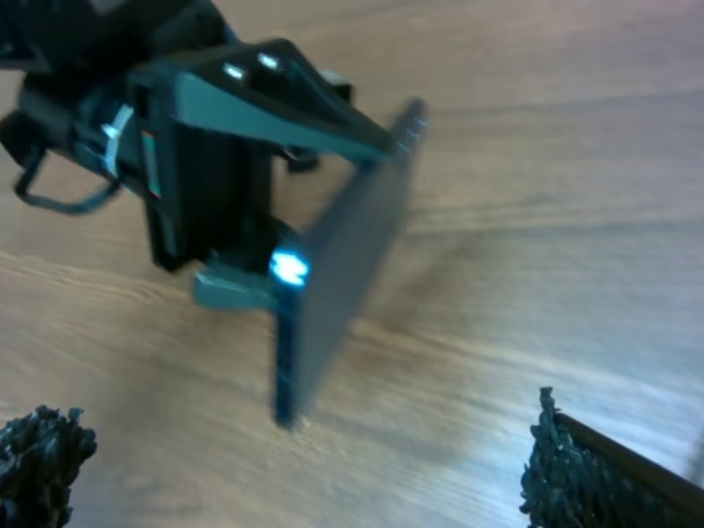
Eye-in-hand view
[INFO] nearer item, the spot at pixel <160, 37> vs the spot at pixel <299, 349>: the spot at pixel <299, 349>
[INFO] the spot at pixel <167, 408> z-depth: 15.5 in
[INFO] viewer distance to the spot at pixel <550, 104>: 15.8 in
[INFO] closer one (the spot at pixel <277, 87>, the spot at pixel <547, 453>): the spot at pixel <547, 453>
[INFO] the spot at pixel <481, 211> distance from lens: 14.8 in
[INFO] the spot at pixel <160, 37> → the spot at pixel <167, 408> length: 11.5 in
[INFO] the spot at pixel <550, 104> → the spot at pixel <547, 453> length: 14.6 in
